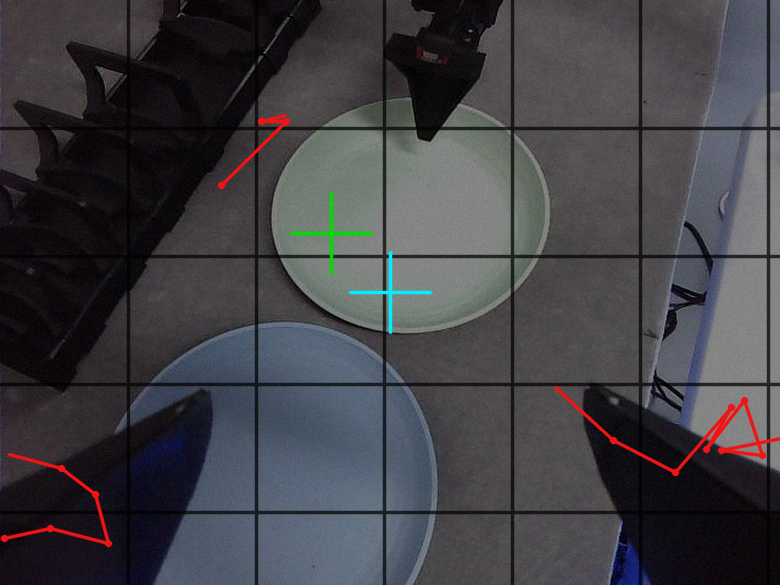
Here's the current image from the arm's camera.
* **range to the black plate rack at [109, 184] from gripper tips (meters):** 0.377
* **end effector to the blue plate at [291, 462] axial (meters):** 0.171
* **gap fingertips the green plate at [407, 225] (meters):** 0.295
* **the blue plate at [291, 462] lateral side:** left
